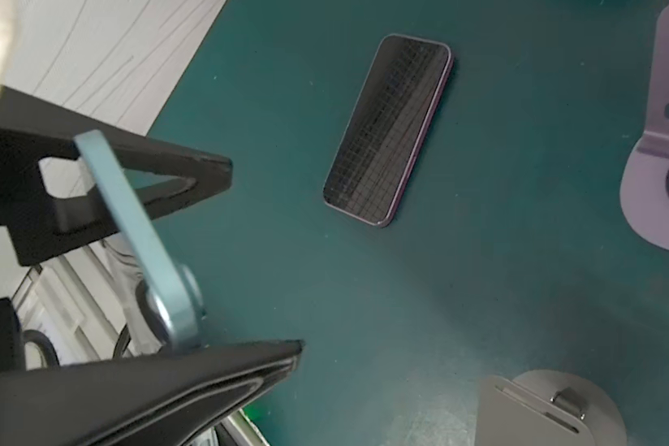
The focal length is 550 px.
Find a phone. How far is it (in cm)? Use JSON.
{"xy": [379, 149], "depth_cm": 44.6}
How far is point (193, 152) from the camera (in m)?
0.193
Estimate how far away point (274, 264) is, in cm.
47.2
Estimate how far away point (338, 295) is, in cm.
43.6
